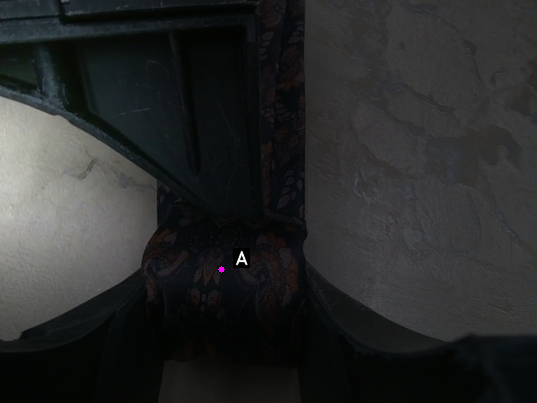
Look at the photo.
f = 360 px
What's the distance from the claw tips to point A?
Straight-line range from the fingertips to point A: 0.034 meters.
